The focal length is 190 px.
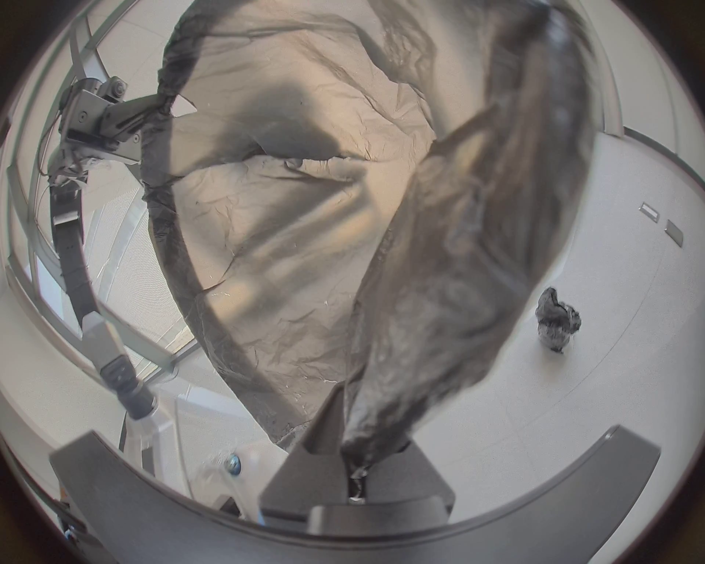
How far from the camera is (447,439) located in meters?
0.317

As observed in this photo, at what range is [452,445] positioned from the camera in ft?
1.004

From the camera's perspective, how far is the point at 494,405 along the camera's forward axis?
31.5 centimetres

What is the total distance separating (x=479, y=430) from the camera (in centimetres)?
29.9

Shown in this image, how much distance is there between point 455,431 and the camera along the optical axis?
1.052 feet
